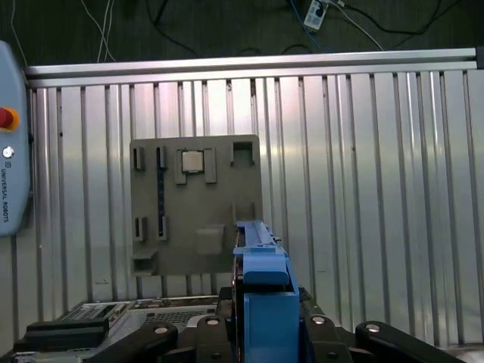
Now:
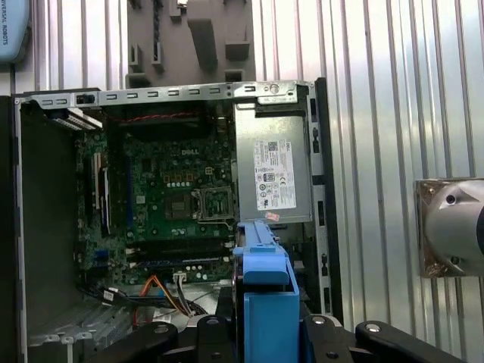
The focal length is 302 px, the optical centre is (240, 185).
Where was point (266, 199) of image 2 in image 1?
out of view
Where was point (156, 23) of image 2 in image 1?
[161, 194]
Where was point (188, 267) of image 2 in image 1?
out of view
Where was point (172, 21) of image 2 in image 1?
[177, 186]
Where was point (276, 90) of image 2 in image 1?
hidden
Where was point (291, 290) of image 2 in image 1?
on the gripper
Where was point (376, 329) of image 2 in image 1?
on the gripper
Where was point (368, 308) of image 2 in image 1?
out of view
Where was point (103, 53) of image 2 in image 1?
[106, 216]
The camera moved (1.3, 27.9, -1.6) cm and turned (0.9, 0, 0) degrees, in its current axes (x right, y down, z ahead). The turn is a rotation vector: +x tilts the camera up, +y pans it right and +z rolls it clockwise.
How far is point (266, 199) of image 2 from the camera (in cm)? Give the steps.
In image 1: out of view, so can't triangulate
Depth by eye ≈ 33.0 cm
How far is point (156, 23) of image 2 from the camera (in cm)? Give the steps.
In image 1: (161, 194)
Lens distortion: small
With the camera's turn undone = (161, 194) rotated by (-0.9, 0, 0) degrees = (161, 199)
Disparity in y = 199 - 23 = 176 px
Pixels from centre = 199 - 185 = 14 px
Depth = (focal length · move down - pixels from centre · move ahead) / disparity = (302 · 27.9 - 14 · (-1.6)) / 176 = (8425.8 - (-22.4)) / 176 = 8448.2 / 176 = 48.0 cm
